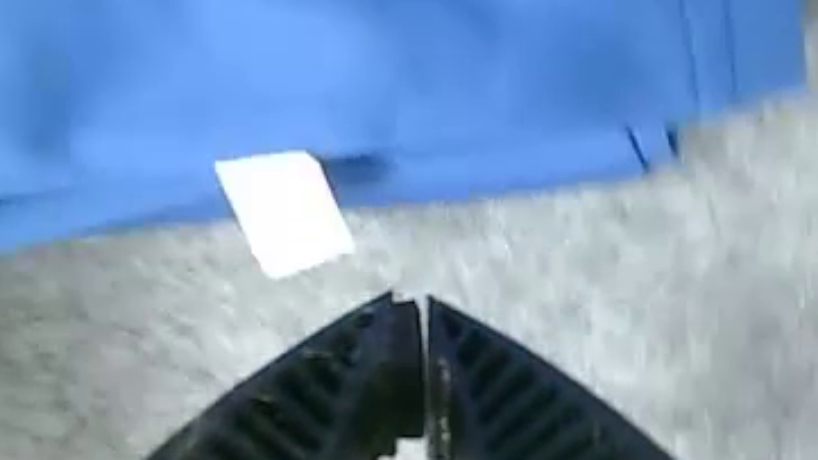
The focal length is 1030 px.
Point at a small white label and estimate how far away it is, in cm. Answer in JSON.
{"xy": [282, 211], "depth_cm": 16.6}
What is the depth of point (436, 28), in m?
0.160
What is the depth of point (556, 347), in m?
0.189
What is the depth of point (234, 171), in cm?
16.5
